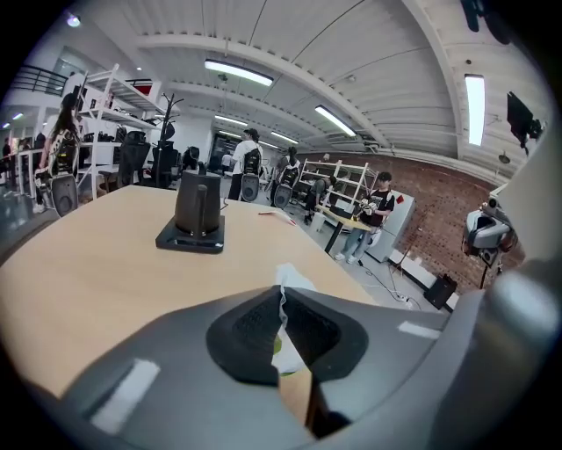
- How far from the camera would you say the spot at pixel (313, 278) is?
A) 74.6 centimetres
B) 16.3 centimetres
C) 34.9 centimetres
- C) 34.9 centimetres
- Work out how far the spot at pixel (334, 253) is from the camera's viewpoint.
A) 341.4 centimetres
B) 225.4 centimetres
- B) 225.4 centimetres
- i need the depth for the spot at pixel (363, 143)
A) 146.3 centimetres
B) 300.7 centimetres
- B) 300.7 centimetres
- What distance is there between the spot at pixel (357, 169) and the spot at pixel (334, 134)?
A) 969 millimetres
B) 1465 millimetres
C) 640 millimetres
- B) 1465 millimetres
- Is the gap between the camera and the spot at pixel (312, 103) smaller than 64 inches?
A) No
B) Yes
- A) No
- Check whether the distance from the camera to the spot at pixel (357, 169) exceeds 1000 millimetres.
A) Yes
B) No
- A) Yes
